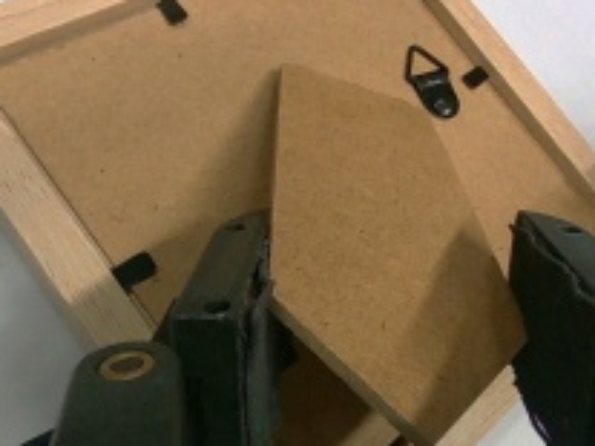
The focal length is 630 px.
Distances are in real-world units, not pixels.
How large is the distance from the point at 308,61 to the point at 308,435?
8.0cm

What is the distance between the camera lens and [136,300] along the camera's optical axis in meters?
0.11

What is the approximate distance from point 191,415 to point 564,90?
0.579 ft

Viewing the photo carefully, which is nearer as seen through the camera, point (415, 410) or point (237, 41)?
point (415, 410)

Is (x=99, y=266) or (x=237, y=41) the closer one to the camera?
(x=99, y=266)

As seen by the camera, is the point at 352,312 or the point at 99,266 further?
the point at 99,266

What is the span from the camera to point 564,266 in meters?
0.08

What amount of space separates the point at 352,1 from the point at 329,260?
0.285 ft

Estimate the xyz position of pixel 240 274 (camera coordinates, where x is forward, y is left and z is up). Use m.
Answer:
(0.077, 0.007, -0.006)

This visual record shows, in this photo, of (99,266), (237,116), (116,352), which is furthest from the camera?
(237,116)

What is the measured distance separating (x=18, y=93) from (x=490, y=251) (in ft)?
0.30

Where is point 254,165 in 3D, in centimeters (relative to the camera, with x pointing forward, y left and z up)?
(12.5, 0.8, 1.1)

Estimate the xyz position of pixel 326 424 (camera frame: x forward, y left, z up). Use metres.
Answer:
(0.111, -0.005, -0.036)

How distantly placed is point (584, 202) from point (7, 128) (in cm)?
12.7

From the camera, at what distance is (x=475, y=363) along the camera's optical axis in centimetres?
8.1

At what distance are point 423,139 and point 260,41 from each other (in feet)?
0.15

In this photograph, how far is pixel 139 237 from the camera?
0.12m

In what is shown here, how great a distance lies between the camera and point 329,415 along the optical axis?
11.1cm

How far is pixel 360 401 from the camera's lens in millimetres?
113

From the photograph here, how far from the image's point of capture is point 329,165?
0.10 metres

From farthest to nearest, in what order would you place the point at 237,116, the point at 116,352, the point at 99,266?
1. the point at 237,116
2. the point at 99,266
3. the point at 116,352

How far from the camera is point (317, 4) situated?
5.82 inches

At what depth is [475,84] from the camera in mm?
152
